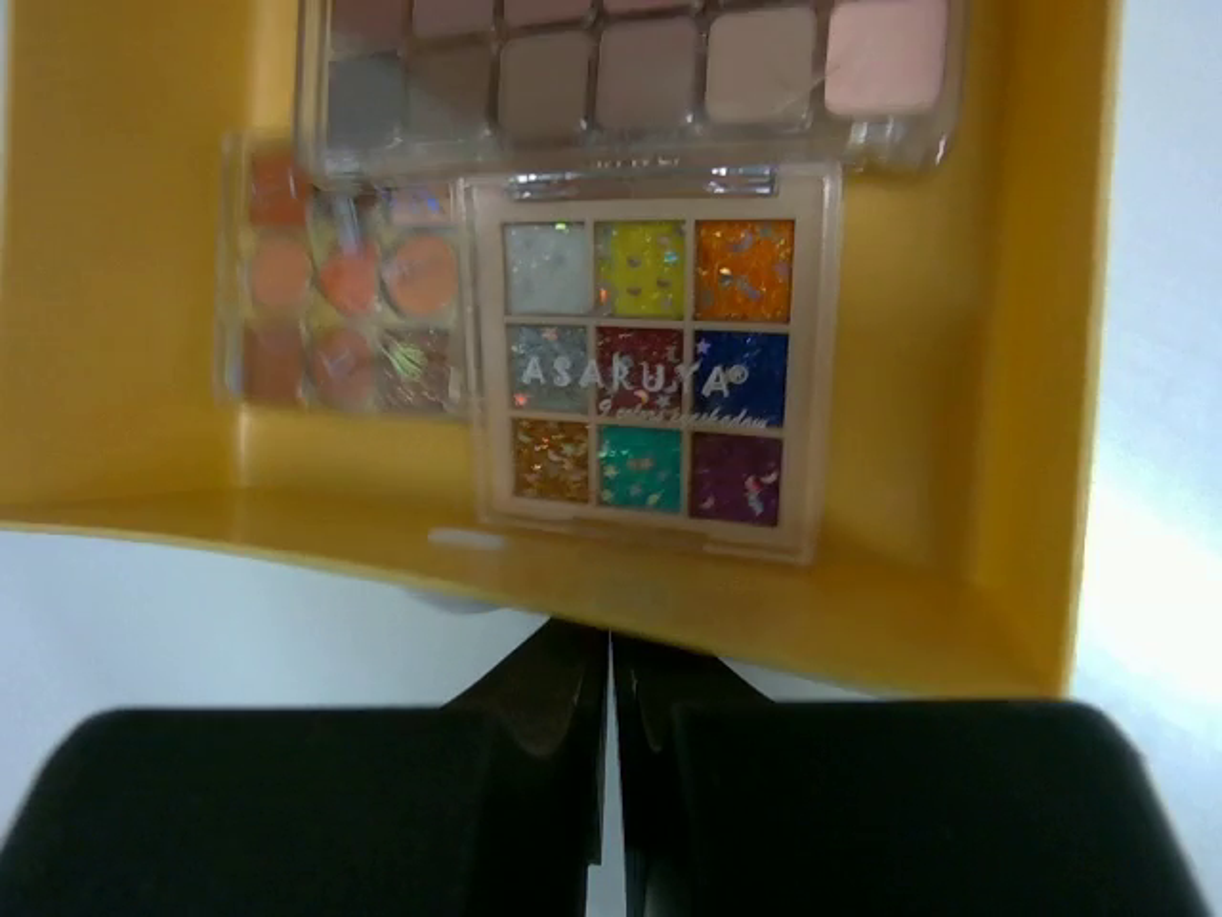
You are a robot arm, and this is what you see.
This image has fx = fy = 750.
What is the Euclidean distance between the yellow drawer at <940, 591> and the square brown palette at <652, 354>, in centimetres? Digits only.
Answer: 7.0
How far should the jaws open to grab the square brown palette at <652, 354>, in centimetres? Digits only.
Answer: 7.4
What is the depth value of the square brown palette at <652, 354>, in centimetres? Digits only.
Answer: 14.9
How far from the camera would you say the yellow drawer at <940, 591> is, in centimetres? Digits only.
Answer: 13.7
